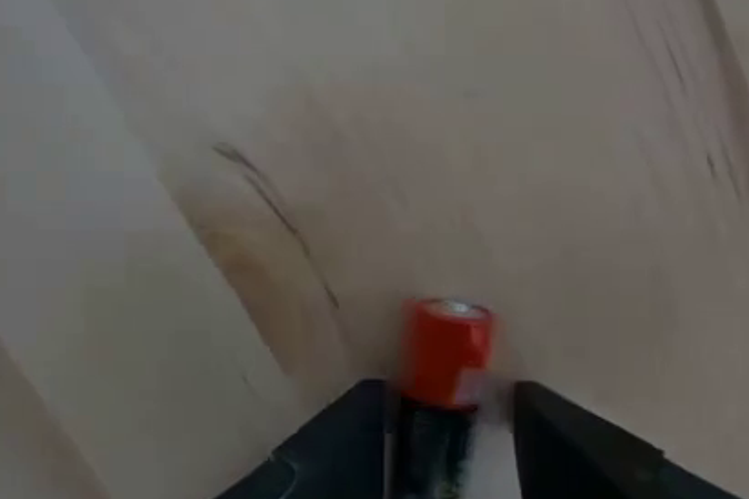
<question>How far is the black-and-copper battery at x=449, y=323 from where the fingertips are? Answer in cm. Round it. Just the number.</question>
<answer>2</answer>
